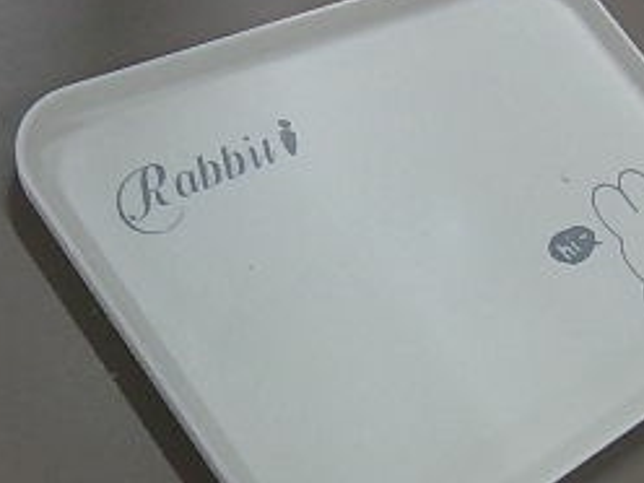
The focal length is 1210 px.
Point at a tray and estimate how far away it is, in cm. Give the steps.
Position in the image: (411, 240)
Edge pixels: (267, 26), (576, 462)
Span in pixels = √((576 − 267)² + (462 − 26)²) = 534 px
Actual span ≈ 22.1 cm
Depth = focal length × actual span / span in pixels = 1210 × 22.1 / 534 = 50.1 cm
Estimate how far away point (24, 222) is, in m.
0.43
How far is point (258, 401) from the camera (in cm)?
43.0
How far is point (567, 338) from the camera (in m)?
0.50
